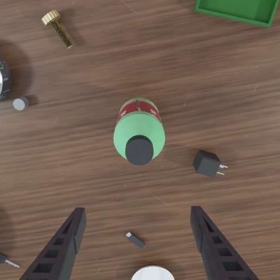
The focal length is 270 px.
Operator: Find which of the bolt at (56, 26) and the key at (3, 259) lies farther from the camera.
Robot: The key.
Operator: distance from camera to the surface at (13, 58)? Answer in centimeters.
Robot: 37.2 centimeters.
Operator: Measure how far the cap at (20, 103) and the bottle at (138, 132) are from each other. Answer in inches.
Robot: 7.8 inches.
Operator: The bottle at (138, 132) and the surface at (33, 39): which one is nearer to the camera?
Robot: The bottle at (138, 132).
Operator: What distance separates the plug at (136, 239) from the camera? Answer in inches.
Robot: 18.7 inches.
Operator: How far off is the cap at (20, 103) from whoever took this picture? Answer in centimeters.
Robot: 37.9 centimeters.
